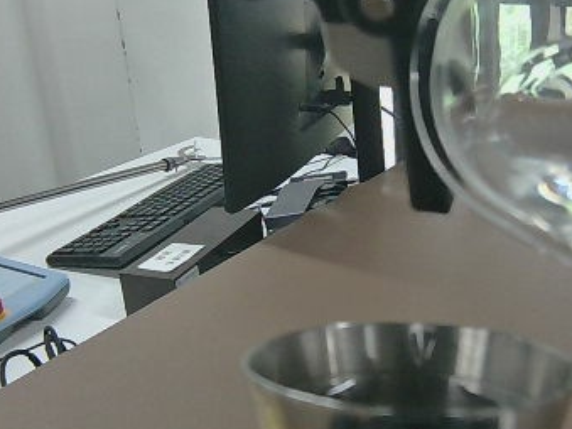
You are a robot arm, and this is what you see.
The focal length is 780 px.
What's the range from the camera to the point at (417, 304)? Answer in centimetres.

74.2cm.

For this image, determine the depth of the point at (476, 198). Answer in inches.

5.7in.

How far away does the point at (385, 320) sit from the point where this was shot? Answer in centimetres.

72.3cm.

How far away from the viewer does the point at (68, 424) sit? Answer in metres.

0.621m.

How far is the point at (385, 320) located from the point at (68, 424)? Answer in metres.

0.288m.

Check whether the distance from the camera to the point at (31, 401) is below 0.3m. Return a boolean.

False

